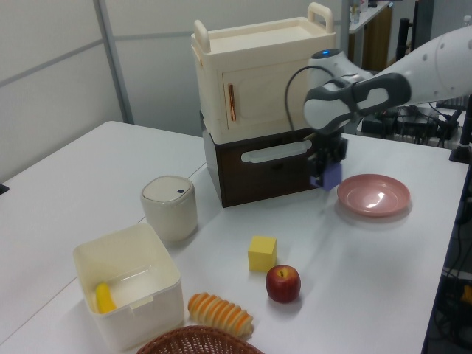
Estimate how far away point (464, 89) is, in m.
0.728
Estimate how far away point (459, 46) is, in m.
0.700
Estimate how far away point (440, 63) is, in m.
0.728
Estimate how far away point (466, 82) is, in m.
0.713
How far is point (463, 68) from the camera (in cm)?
70.0
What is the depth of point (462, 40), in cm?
69.9
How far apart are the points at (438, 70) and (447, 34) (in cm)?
6.5
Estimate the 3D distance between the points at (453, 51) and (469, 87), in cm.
6.4
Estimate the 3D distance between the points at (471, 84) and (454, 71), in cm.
3.4
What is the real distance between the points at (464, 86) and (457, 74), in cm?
2.6
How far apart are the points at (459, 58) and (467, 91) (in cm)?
6.1
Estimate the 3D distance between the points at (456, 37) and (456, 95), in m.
0.097
